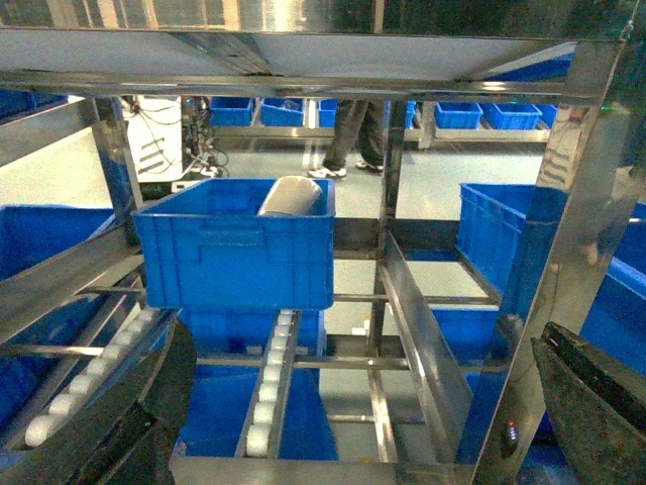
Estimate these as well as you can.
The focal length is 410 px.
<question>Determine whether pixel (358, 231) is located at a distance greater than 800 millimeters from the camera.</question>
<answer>yes</answer>
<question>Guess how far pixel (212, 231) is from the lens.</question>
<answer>about 632 millimeters</answer>
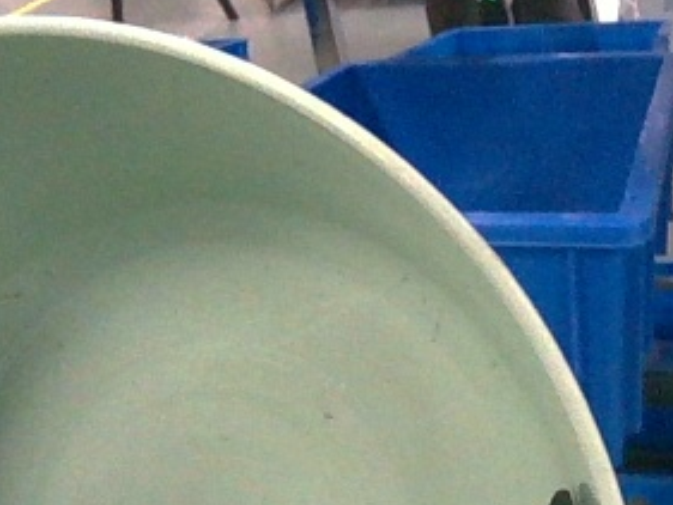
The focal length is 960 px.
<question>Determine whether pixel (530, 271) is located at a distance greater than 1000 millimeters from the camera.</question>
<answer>no</answer>
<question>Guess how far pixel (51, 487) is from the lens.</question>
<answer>about 136 millimeters</answer>
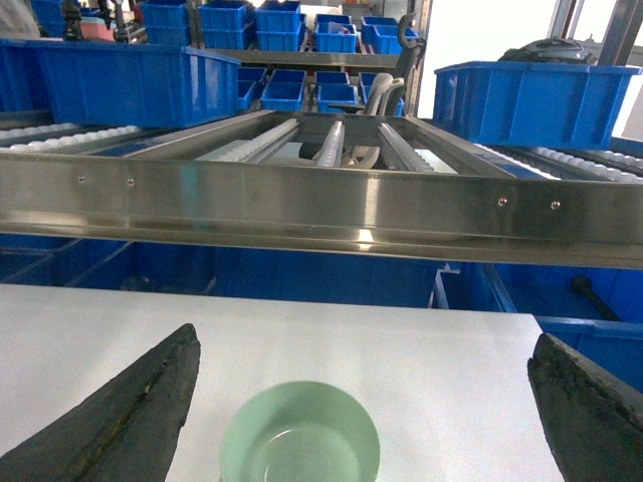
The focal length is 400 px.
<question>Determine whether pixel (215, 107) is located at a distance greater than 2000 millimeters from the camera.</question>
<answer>no</answer>
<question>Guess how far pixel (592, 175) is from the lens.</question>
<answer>about 740 millimeters</answer>
